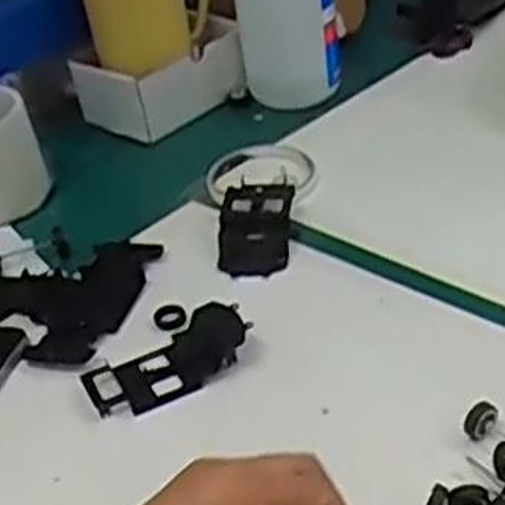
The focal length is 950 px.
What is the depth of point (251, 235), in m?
0.634
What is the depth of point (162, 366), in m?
0.542
